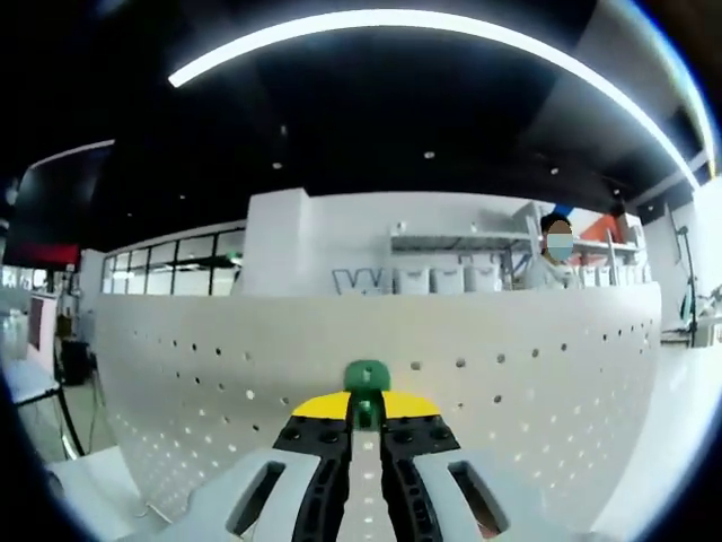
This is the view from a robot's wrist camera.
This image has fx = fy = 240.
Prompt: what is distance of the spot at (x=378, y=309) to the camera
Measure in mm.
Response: 130

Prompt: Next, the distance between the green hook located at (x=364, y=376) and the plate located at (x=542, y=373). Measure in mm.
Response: 113

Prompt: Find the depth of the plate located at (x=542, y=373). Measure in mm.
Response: 113

